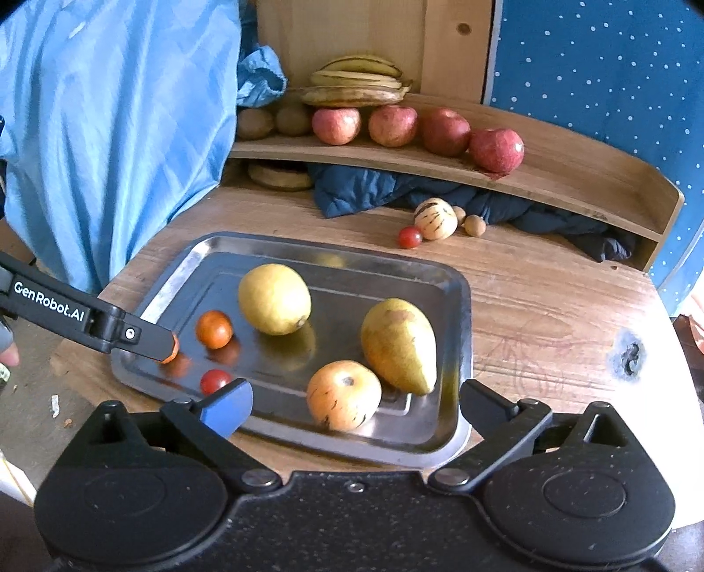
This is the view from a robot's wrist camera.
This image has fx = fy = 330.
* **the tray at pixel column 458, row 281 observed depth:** 0.305 metres
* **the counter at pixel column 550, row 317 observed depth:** 0.292 metres
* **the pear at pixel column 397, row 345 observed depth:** 0.219 metres
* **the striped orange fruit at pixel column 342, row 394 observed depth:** 0.198 metres
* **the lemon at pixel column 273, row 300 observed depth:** 0.244 metres
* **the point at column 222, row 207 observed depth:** 0.425 metres
